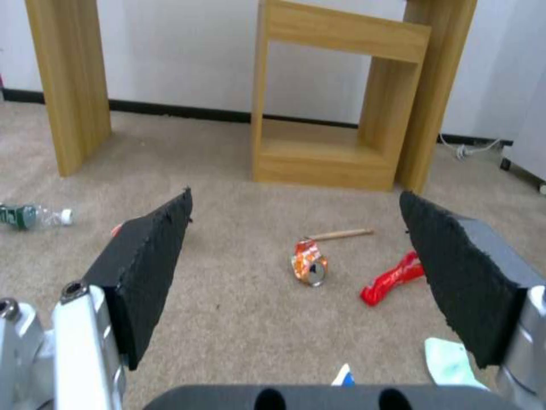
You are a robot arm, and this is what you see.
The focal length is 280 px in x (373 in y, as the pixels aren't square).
**Question:** For this image, determine the depth of the point at x=258, y=370.
**Answer:** 0.512m

**Question:** Could you estimate how far the point at x=517, y=244 is from the camera?
**Answer:** 0.966m

**Question:** what is distance of the point at x=301, y=235 to the camera
**Answer:** 0.840m

**Question:** Which one is more in the foreground, the point at x=197, y=54 or the point at x=287, y=179?
**Answer:** The point at x=287, y=179

**Question:** Is the point at x=145, y=156 less than 1.7m away from where the picture was taken? Return a boolean.
**Answer:** True

**Question:** What's the z-distance of the point at x=496, y=103 from the camera?
**Answer:** 1.716m

**Question:** How much distance lies between the point at x=258, y=370 and the point at x=145, y=156, point to point?
**Answer:** 0.861m

